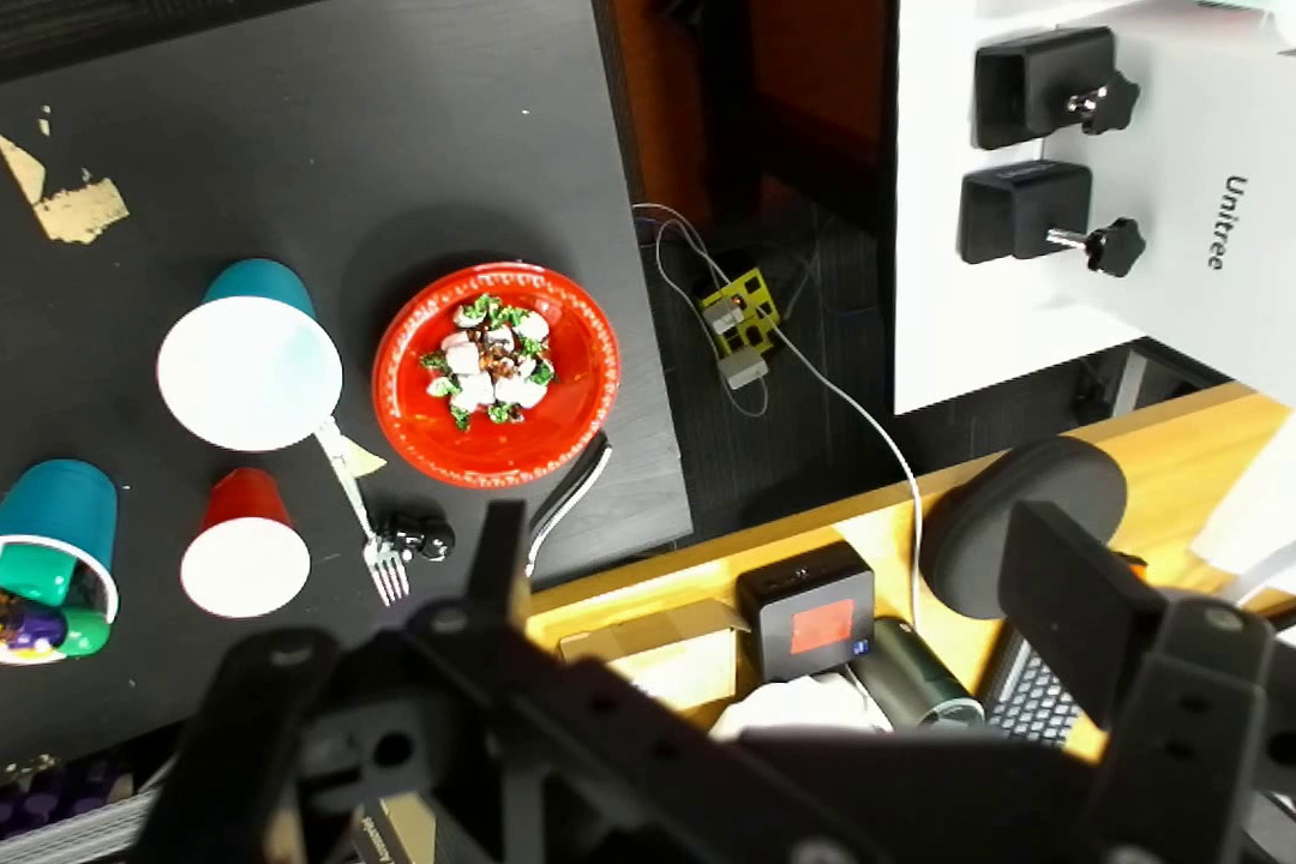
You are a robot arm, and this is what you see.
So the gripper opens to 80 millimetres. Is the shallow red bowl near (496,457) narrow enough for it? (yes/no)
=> no
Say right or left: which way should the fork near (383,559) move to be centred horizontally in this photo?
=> right
